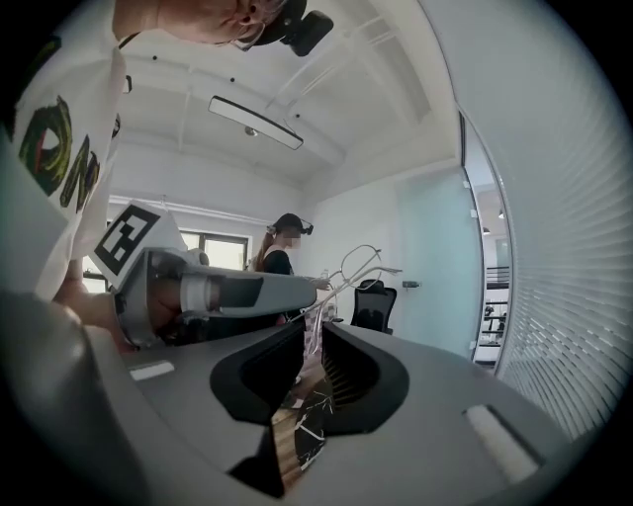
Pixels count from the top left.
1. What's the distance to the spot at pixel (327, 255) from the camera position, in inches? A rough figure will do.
105 in
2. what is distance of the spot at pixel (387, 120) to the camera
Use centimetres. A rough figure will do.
180 cm
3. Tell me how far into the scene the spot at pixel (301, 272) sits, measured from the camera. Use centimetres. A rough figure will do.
320 cm
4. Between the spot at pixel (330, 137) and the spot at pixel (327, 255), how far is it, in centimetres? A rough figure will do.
212 cm
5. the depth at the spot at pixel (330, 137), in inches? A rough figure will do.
89 in
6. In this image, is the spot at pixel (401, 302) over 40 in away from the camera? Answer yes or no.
Yes
